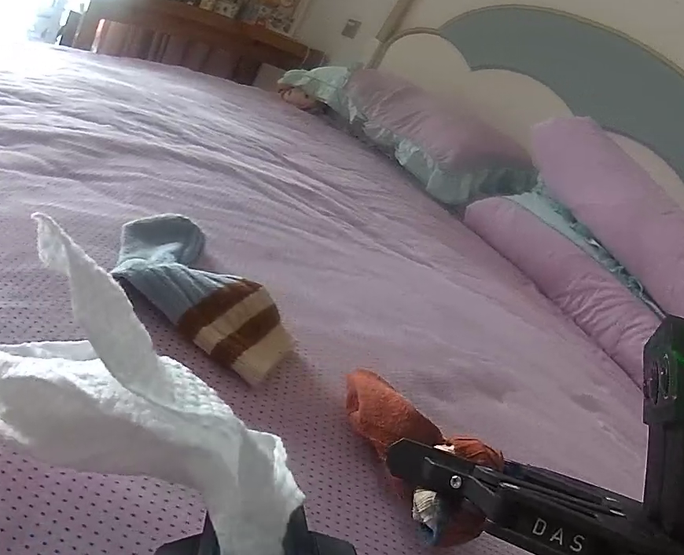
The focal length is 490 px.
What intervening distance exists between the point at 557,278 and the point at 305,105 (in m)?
0.895

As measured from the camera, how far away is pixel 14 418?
0.102 metres

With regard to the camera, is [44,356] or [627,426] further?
[627,426]

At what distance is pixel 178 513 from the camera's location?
0.157 metres

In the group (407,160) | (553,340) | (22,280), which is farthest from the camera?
(407,160)

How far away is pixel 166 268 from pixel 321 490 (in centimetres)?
14.4

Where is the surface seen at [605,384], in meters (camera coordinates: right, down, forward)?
(0.411, 0.137, 0.652)

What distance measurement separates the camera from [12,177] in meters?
0.316

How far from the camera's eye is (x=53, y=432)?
101 millimetres

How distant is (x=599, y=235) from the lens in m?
0.848

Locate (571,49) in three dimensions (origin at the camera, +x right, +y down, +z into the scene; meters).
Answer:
(0.751, -0.761, 1.306)

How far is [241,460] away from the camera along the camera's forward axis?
0.092 meters

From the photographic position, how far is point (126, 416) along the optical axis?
0.095 m

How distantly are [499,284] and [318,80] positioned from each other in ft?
3.017

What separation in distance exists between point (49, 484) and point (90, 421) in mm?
68

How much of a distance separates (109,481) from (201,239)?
0.209 meters

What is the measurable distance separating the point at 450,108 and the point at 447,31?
619 millimetres

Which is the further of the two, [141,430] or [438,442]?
[438,442]

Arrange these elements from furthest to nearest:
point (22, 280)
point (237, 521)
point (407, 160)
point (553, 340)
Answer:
point (407, 160) > point (553, 340) > point (22, 280) > point (237, 521)

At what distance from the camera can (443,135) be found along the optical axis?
115.8 cm

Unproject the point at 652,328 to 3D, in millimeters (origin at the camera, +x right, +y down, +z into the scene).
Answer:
(565, 55, 743)

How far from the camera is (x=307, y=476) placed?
20.9cm

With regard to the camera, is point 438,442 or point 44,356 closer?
point 44,356
